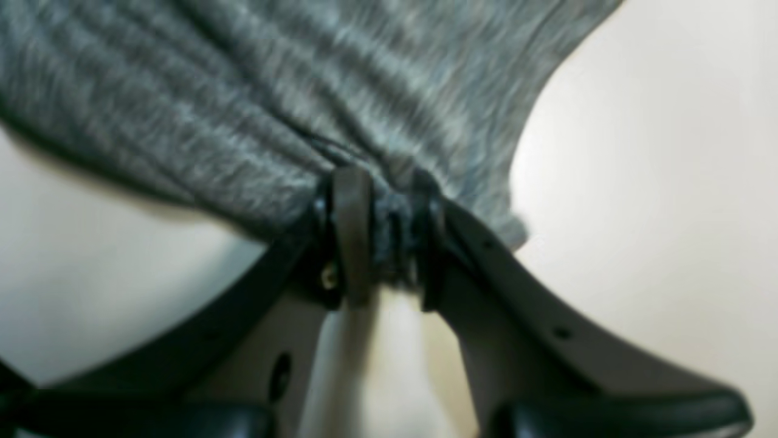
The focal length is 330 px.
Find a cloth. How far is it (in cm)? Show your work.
Position in the image: (244, 90)
Edge pixels: (12, 123), (524, 123)
Size in the image = 524 − 12 = 512 px
Actual size ≈ 16.4 cm
Depth = focal length × actual size / size in the image = 330 × 16.4 / 512 = 10.6 cm
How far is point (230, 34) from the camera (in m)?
0.104
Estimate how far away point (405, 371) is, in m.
0.124
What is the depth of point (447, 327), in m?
0.128
